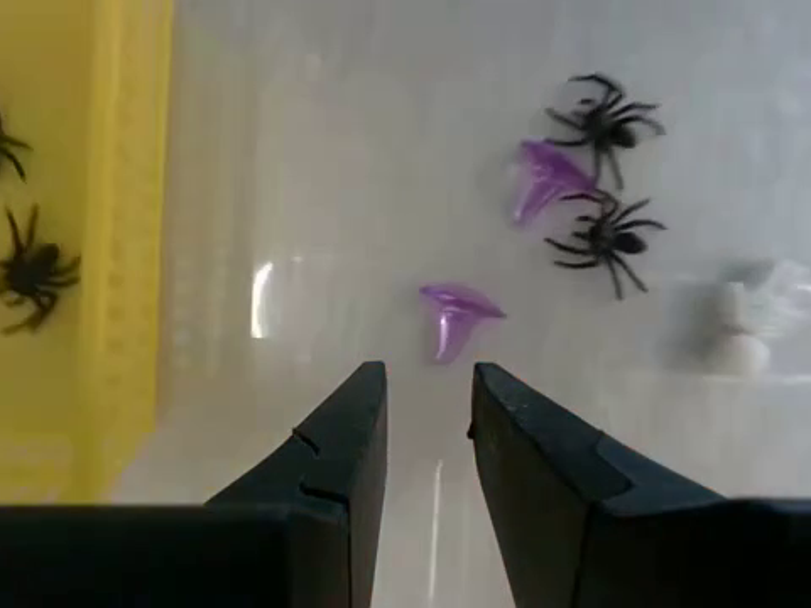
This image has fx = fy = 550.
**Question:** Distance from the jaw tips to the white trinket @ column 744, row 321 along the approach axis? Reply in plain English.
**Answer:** About 45 mm.

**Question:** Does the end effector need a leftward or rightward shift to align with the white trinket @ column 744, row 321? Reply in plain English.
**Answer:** right

